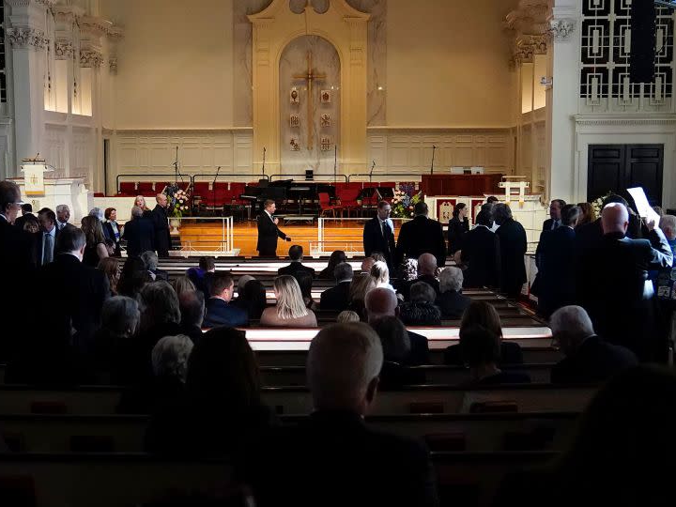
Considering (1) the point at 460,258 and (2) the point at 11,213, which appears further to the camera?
(1) the point at 460,258

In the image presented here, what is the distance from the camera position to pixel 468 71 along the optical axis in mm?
29949

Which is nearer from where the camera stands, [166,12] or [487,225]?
[487,225]

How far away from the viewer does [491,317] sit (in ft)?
20.3

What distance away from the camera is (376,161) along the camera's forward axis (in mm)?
29979

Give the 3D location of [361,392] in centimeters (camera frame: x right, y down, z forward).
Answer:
(7, 40, 282)

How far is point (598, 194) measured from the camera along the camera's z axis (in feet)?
71.5

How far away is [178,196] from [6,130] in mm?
4465

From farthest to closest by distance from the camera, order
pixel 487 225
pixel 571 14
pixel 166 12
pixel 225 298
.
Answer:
pixel 166 12 > pixel 571 14 > pixel 487 225 > pixel 225 298

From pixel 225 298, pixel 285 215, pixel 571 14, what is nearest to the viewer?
pixel 225 298

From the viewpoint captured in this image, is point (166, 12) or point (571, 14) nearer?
point (571, 14)

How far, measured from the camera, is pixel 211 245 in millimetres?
21854

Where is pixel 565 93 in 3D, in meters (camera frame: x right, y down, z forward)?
(4.97, -3.50, 21.45)

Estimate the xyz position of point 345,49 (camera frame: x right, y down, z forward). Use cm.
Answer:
(24, -623, 2970)

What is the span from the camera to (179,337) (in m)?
4.85

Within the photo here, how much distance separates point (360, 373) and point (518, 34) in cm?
2727

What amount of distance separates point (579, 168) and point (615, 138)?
3.27 feet

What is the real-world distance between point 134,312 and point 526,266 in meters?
9.48

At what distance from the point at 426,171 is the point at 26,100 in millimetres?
12477

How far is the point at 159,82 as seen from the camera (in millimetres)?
30002

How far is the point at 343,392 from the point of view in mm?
2795

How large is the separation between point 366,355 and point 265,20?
91.4 feet

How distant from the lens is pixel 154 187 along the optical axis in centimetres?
2798
